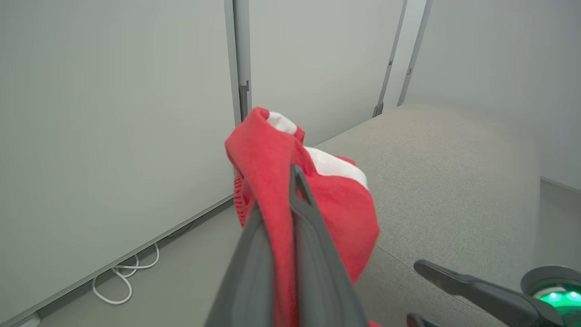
1. Compared with the seat located at x=445, y=181, is the clothing located at x=349, y=209 farther from the camera? True or false?
False
2. Let me know the depth of the surface at x=96, y=229. (in millimetres)
556
3. Which is more close to camera, the surface at x=503, y=199 or the surface at x=78, y=308?
surface at x=503, y=199
4. Quick one: the surface at x=260, y=239 nearer the lens than the surface at x=311, y=157? True or false?
True
5. What's the camera depth reading for the surface at x=290, y=184? (in millimetres)
83
6. Is the surface at x=533, y=263 out past 100 mm from the camera? True or false?
True
7. Between the surface at x=78, y=308 and the clothing located at x=349, y=209, how far is it? (in millimetres)
874
